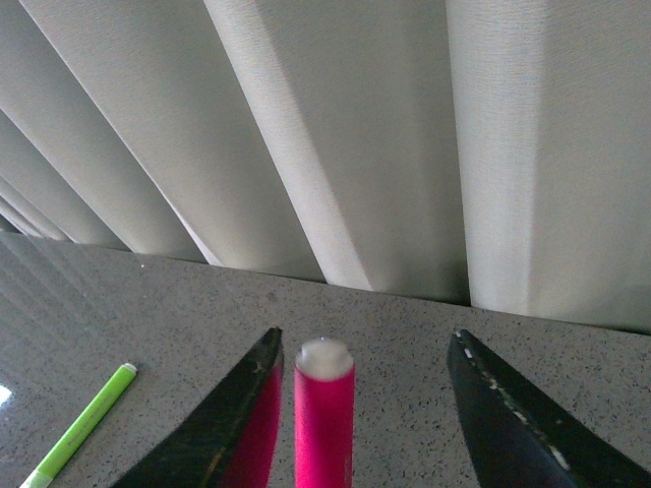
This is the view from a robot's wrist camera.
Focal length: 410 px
Query: Which horizontal and vertical shift centers the end effector on the pink pen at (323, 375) (millimetres)? Reply in plain English.
Result: The offset is 8 mm left and 5 mm down.
Query: I'd like the distance from the camera to the pink pen. In millimetres, please. Reply in plain English.
Result: Approximately 96 mm.
